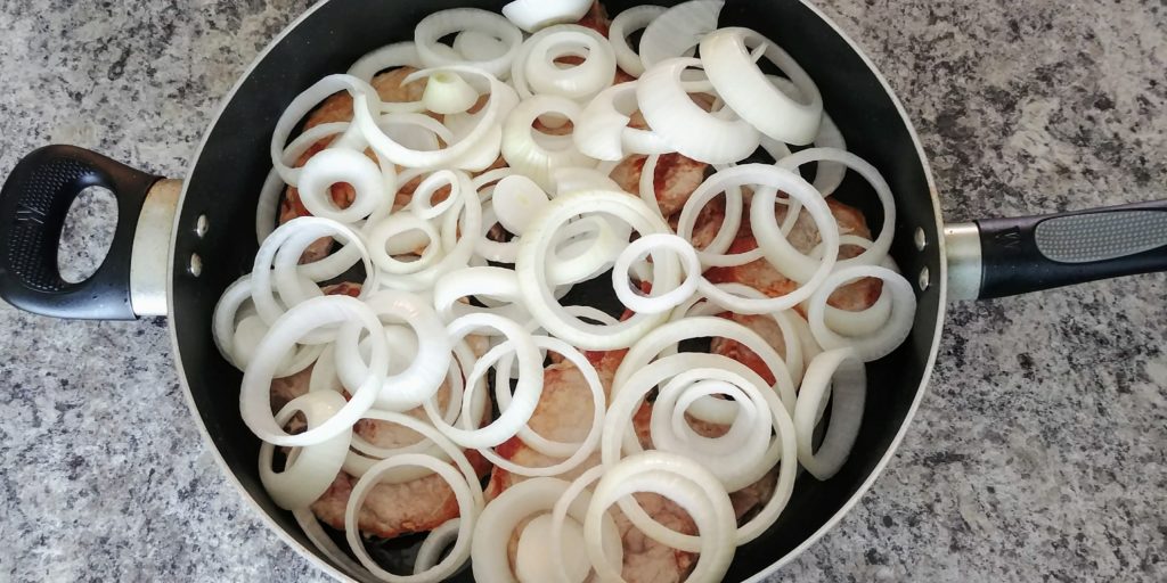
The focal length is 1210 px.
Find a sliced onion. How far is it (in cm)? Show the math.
Pixel: (540, 279)
Endpoints: (579, 346), (590, 191)
Apparent span = √((590 − 579)² + (346 − 191)²) = 155 px
True span ≈ 5.8 cm
Depth = focal length × true span / apparent span = 1210 × 5.8 / 155 = 45.3 cm
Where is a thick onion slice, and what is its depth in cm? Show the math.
Pixel: (631, 444)
Endpoints: (622, 391), (783, 505)
Apparent span = √((783 − 622)² + (505 − 391)²) = 197 px
True span ≈ 7.1 cm
Depth = focal length × true span / apparent span = 1210 × 7.1 / 197 = 43.6 cm
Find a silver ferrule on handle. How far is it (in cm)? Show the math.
Pixel: (153, 248)
Endpoints: (143, 314), (163, 180)
Apparent span = √((163 − 143)² + (314 − 180)²) = 135 px
True span ≈ 5.0 cm
Depth = focal length × true span / apparent span = 1210 × 5.0 / 135 = 44.8 cm
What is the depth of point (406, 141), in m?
0.50
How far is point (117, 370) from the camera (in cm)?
50.6
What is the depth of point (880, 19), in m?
0.54
